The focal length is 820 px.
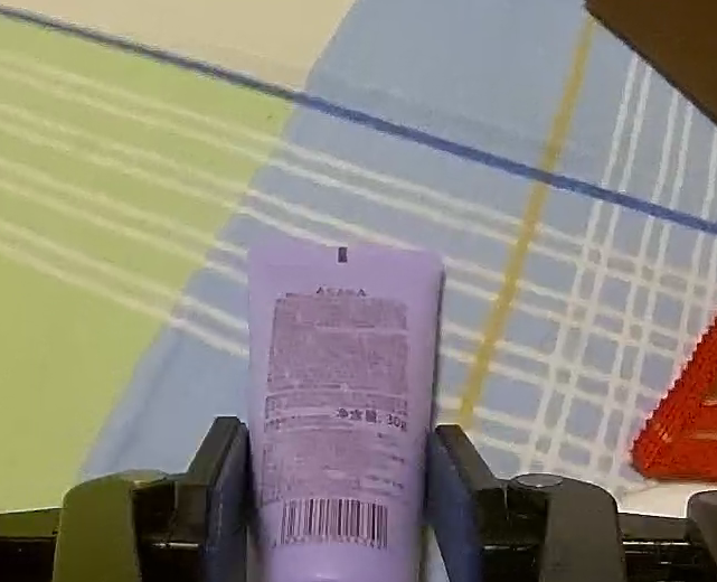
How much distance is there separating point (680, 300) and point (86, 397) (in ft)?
0.459

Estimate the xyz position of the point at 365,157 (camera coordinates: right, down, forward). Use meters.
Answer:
(0.002, -0.034, 0.212)

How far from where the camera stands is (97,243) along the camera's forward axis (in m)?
0.195

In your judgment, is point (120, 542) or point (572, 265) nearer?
point (120, 542)

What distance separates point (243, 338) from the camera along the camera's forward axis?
0.603ft

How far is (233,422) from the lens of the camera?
136 millimetres

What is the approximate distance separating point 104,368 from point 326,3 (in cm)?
13.0

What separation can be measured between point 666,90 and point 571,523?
176mm

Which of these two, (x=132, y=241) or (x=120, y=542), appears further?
(x=132, y=241)

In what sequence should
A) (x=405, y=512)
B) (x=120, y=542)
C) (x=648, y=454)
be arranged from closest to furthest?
1. (x=120, y=542)
2. (x=405, y=512)
3. (x=648, y=454)

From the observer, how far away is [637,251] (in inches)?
7.87

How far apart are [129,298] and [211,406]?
34 millimetres

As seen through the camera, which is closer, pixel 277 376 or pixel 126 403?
pixel 277 376

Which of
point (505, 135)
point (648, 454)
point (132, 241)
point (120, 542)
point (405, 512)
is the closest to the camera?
point (120, 542)

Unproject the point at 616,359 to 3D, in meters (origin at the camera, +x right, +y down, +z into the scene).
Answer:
(0.059, 0.016, 0.185)

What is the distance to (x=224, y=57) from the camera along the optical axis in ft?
0.749

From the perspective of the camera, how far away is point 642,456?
0.166 meters

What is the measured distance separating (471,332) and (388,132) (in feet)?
0.200

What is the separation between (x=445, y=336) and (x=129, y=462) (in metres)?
0.074

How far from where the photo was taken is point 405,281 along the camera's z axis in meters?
0.143

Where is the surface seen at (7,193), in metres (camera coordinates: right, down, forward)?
(-0.090, -0.025, 0.202)

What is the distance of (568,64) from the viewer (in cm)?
23.1

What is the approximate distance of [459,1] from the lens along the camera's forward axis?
244 mm
